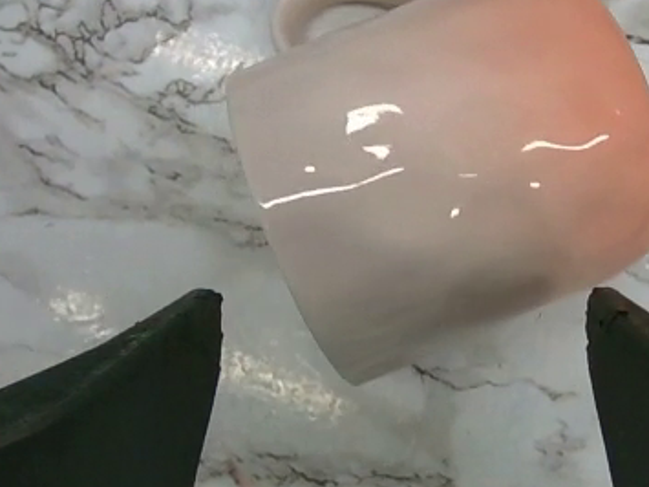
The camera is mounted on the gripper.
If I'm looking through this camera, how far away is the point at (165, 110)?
0.248 m
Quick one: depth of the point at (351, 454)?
0.240 m
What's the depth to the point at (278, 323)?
0.243 m
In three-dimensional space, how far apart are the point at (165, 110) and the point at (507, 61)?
0.136 m
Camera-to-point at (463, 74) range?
0.149 m
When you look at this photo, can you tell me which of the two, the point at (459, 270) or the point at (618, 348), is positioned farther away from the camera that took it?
The point at (459, 270)
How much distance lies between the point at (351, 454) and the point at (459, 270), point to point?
0.110 m
